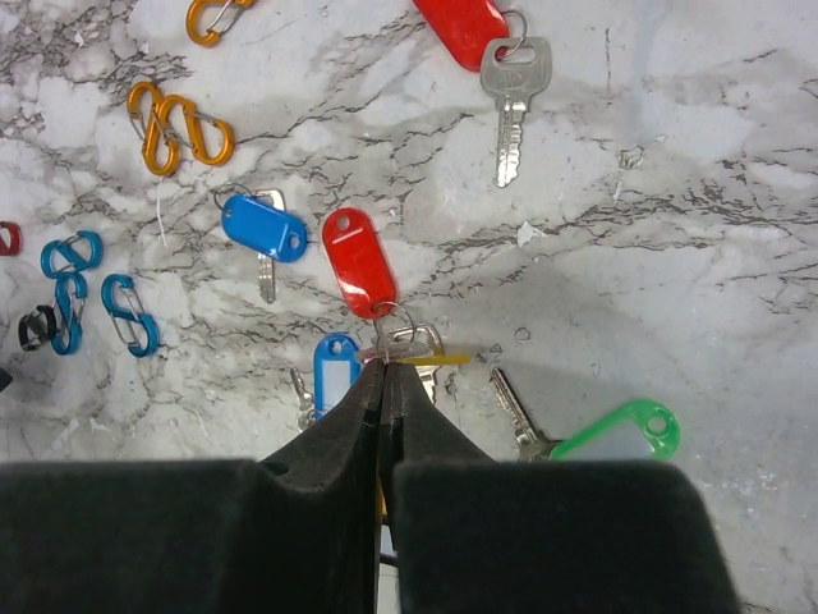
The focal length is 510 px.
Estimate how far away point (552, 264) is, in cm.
18.3
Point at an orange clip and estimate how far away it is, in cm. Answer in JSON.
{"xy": [211, 37], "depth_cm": 23.6}
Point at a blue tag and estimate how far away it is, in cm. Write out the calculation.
Pixel: (274, 233)
Edges: (255, 249), (273, 208)
Size in the image = √((273 − 255)² + (249 − 208)²) = 45 px
True size ≈ 2.1 cm
Distance = focal length × true size / size in the image = 510 × 2.1 / 45 = 23.8 cm
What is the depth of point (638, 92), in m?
0.167
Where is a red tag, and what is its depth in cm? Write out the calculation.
Pixel: (350, 239)
Edges: (338, 210), (379, 316)
Size in the image = √((379 − 338)² + (316 − 210)²) = 114 px
True size ≈ 4.8 cm
Distance = focal length × true size / size in the image = 510 × 4.8 / 114 = 21.5 cm
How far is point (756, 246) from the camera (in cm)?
15.7
